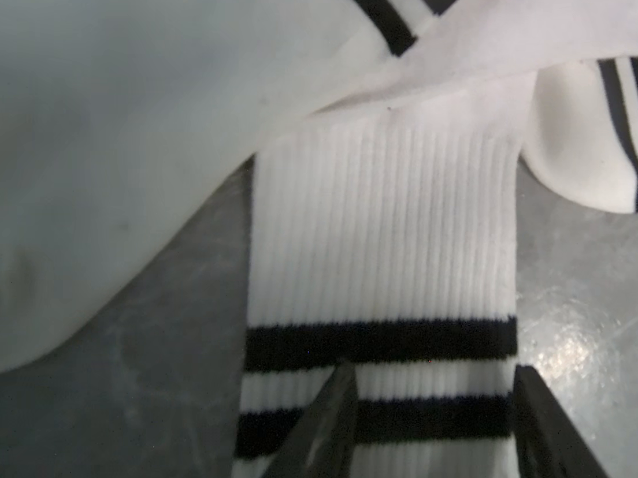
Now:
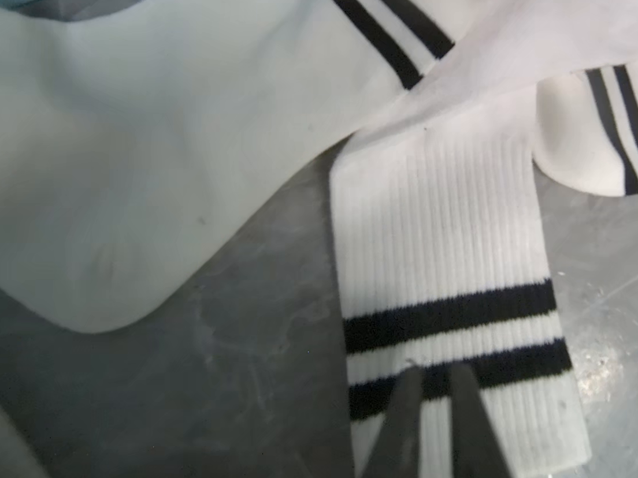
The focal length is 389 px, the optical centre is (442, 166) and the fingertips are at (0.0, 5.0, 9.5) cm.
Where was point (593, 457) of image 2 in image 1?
out of view
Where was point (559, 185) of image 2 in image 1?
[562, 198]
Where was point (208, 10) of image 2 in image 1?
out of view
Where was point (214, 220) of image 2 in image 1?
[137, 225]
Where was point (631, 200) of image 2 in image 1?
out of view
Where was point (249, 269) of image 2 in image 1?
[188, 295]
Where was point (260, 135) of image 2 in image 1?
[200, 111]
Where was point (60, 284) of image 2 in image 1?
out of view
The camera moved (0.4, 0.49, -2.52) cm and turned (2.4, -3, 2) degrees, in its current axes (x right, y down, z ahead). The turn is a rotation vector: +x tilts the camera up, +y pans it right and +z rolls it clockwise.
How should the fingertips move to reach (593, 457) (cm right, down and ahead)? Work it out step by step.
Match in image 1: out of view, so can't triangulate
Depth ≈ 12.6 cm
Right of the camera ≈ 4.9 cm
Down from the camera ≈ 8.9 cm
From the fingertips = (right, down, depth) - fingertips = (4.9, 8.9, 12.6) - (0.0, 5.0, 9.5) = (4.9, 3.9, 3.1) cm
Between the fingers? no
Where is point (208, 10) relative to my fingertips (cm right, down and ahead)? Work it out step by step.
Match in image 1: out of view, so can't triangulate
Depth ≈ 13.0 cm
Right of the camera ≈ -7.8 cm
Down from the camera ≈ -4.9 cm
From the fingertips = (right, down, depth) - fingertips = (-7.8, -4.9, 13.0) - (0.0, 5.0, 9.5) = (-7.8, -9.9, 3.5) cm
Between the fingers? no
